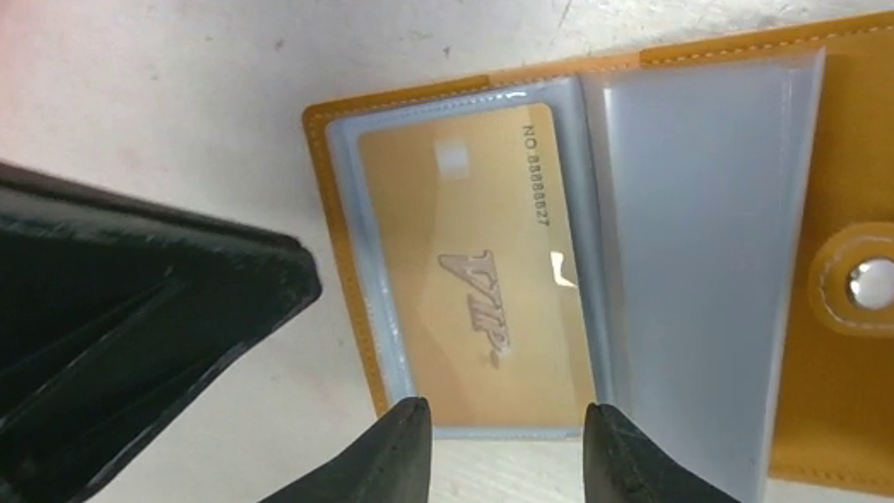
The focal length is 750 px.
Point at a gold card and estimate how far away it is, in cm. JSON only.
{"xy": [462, 171], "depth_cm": 18.9}
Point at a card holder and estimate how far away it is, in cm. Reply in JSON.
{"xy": [848, 437], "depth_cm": 18.5}
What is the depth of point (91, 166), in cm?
26.2
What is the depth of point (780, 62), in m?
0.16
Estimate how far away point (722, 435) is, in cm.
18.9
